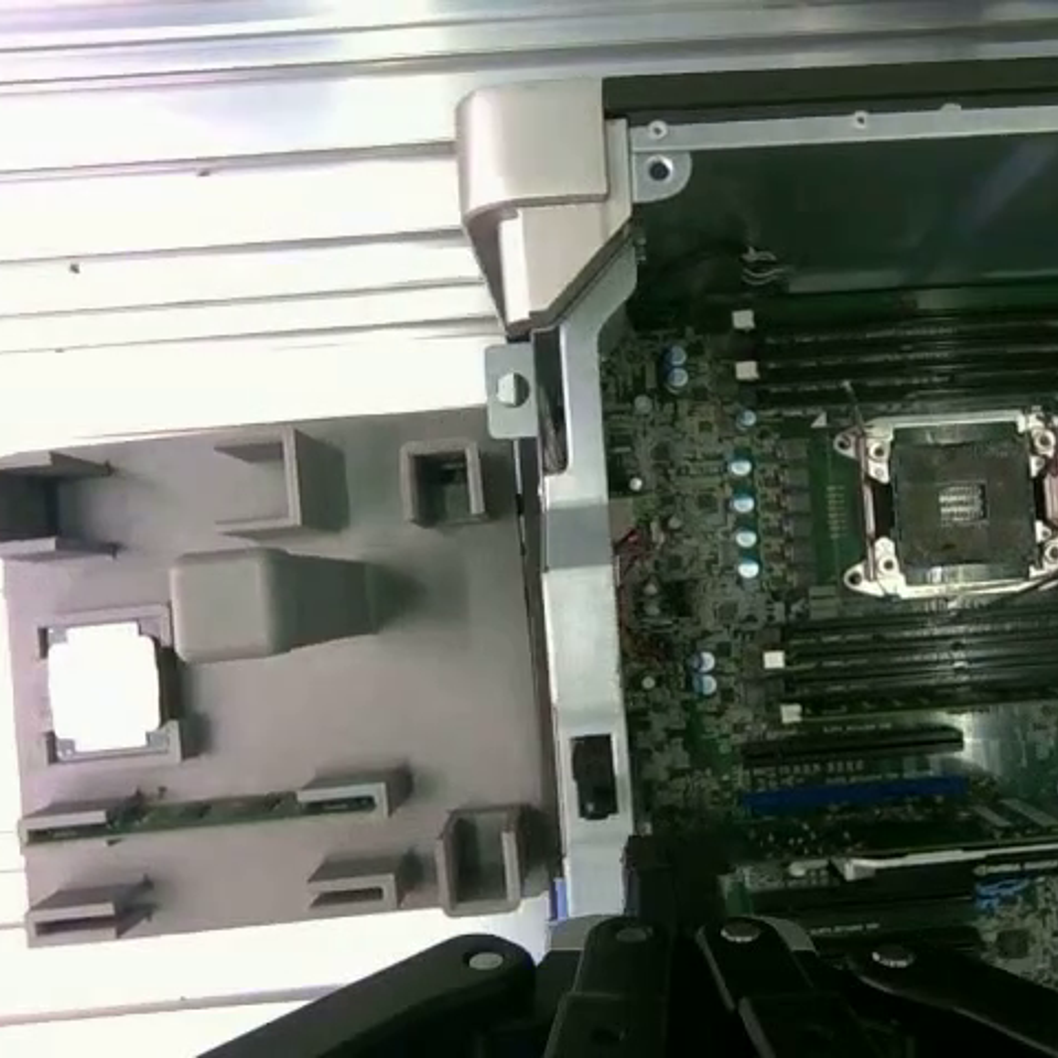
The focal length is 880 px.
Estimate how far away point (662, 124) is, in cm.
21.3
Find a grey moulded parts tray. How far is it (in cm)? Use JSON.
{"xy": [274, 622], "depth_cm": 23.0}
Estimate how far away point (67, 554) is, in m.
0.34
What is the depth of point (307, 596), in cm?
26.2
